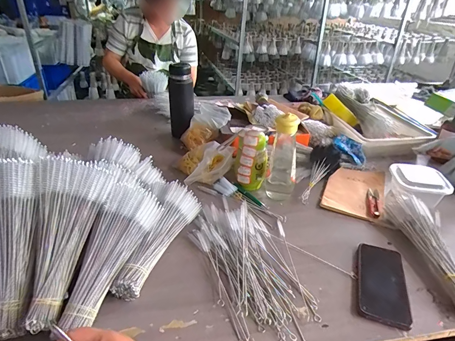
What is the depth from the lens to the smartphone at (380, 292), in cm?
52.5
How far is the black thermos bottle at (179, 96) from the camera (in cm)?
99.0
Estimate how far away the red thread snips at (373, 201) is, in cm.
73.0
